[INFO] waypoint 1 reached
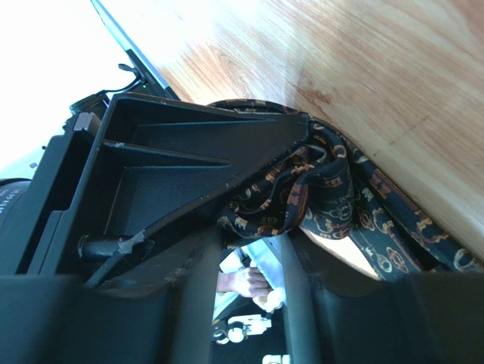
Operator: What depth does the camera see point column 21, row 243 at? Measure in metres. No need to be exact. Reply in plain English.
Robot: Its depth is about 0.11 m.
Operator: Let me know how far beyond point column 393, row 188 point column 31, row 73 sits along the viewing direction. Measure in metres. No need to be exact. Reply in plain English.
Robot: Something like 0.60 m.
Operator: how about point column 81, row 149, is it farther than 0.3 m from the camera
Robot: nope
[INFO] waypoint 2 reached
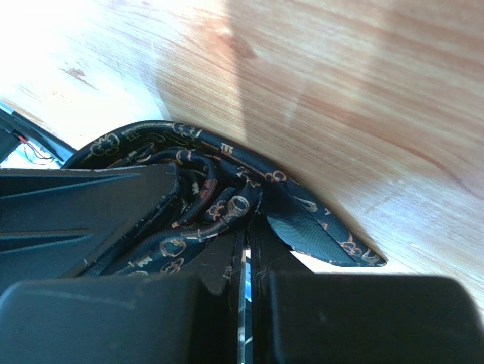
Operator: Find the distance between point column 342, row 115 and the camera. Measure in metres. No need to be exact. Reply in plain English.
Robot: Its depth is about 0.07 m.
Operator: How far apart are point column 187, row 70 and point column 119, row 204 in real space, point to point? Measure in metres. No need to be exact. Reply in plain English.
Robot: 0.05 m
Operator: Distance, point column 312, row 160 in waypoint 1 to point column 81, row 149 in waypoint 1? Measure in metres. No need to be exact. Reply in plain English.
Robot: Straight line: 0.09 m.
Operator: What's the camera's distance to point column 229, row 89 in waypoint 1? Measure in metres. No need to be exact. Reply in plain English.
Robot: About 0.21 m from the camera.
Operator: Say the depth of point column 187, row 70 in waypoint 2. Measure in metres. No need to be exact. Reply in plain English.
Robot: It's 0.09 m away.
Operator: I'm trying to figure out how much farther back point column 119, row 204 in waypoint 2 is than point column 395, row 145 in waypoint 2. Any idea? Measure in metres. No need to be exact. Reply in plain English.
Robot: It's 0.05 m deeper.
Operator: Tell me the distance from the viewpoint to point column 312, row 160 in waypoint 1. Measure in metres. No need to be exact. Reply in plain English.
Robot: The camera is 0.12 m from point column 312, row 160 in waypoint 1.
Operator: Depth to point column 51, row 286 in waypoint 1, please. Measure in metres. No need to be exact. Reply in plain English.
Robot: 0.03 m or so.
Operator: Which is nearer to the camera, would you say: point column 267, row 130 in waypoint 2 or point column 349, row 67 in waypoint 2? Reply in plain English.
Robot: Point column 349, row 67 in waypoint 2, I think.
